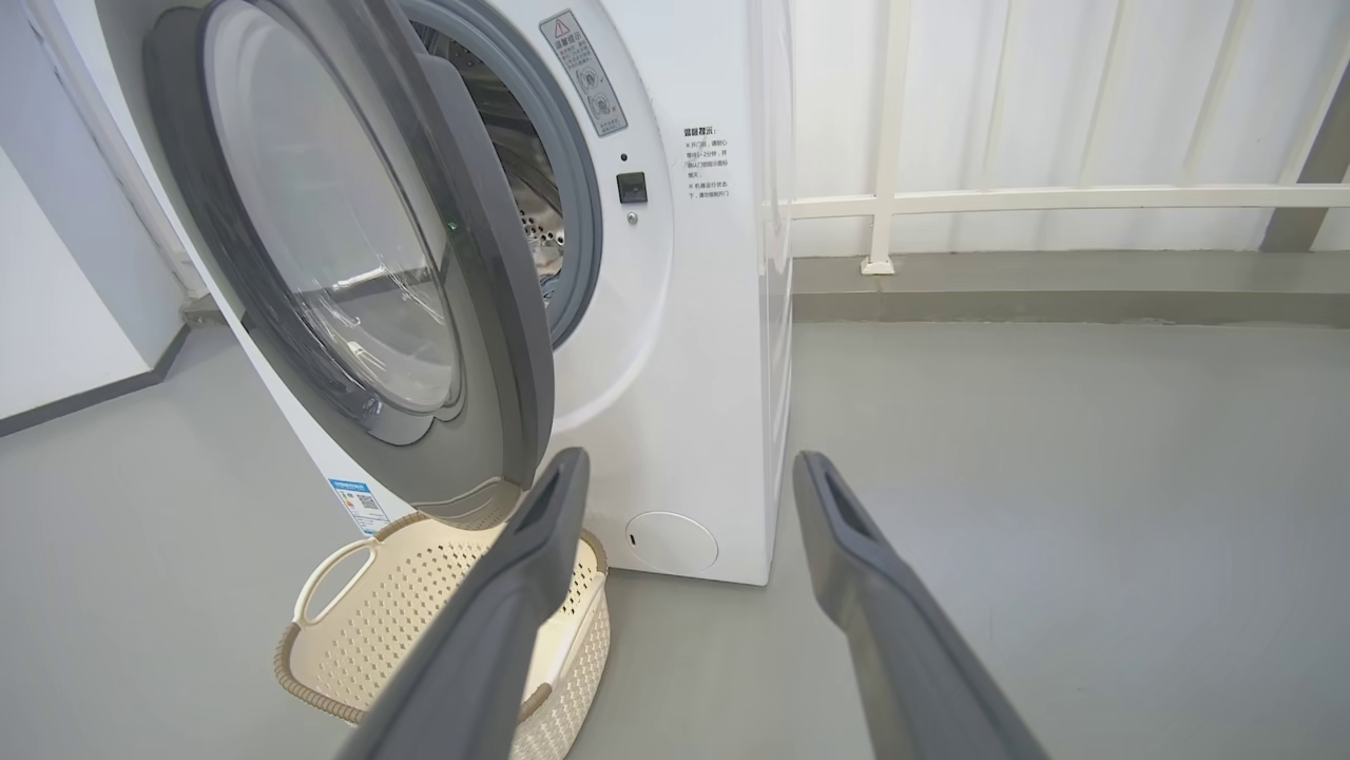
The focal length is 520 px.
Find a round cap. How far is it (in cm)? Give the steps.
Position in the image: (672, 542)
Edge pixels: (628, 538), (718, 548)
Size in pixels = √((718 − 628)² + (548 − 538)²) = 91 px
True size ≈ 10.0 cm
Distance = focal length × true size ÷ size in pixels = 520 × 10.0 ÷ 91 = 57.1 cm
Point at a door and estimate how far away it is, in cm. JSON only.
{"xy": [497, 316], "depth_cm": 24.1}
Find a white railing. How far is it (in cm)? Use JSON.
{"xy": [1054, 197], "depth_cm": 101.3}
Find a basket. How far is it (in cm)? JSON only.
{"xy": [422, 590], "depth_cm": 59.2}
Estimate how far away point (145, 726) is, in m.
0.52
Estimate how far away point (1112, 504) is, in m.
0.63
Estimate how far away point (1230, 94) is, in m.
0.87
